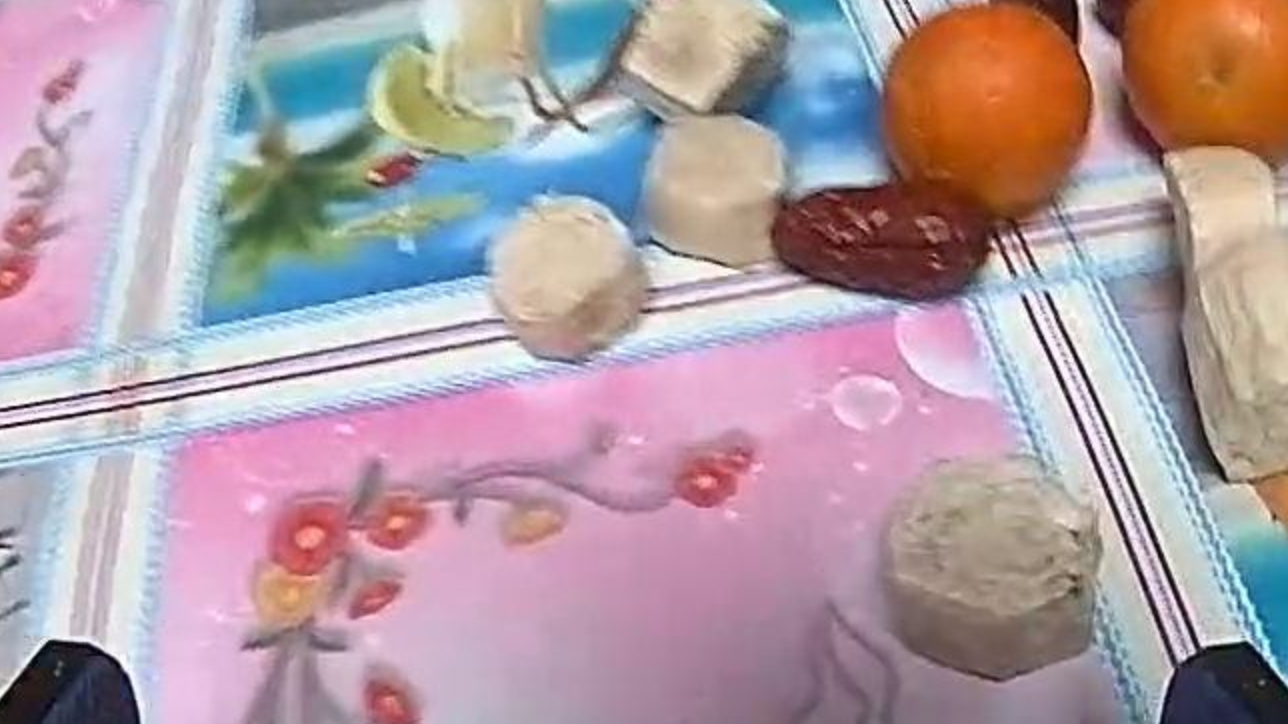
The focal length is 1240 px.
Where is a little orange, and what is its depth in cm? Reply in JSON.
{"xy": [981, 101], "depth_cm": 17.4}
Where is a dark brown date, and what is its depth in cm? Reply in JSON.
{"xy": [903, 235], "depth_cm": 17.5}
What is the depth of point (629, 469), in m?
0.167
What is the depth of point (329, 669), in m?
0.150
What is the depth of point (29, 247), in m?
0.214
